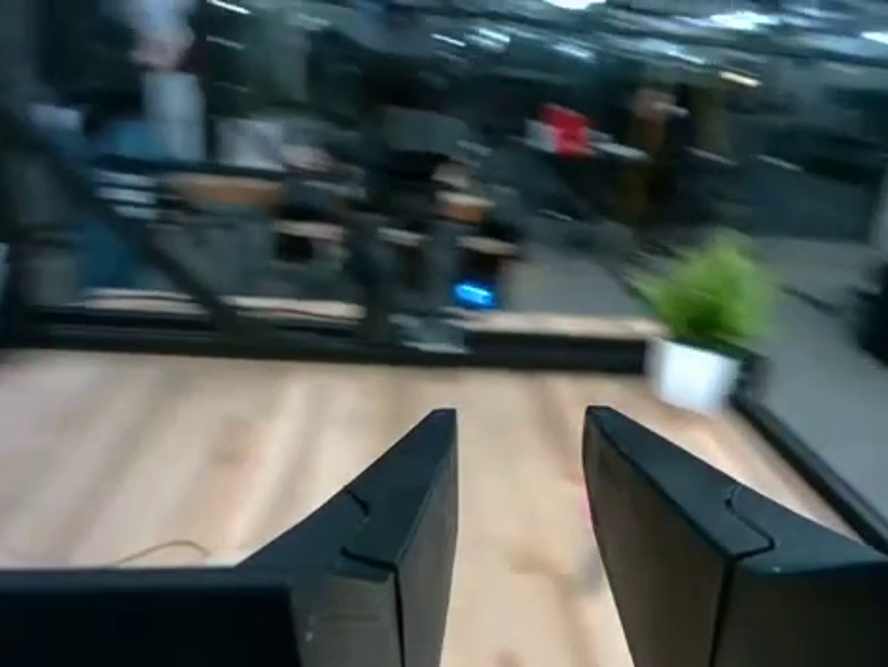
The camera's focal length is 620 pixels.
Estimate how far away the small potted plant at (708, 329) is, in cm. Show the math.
Actual span ≈ 16.5 cm
Opposite edges: (701, 247), (716, 409)
Span in pixels = √((716 − 701)² + (409 − 247)²) = 163 px
Depth = focal length × actual span ÷ span in pixels = 620 × 16.5 ÷ 163 = 62.8 cm
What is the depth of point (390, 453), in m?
0.085
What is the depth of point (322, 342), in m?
0.647
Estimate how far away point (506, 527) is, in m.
0.441
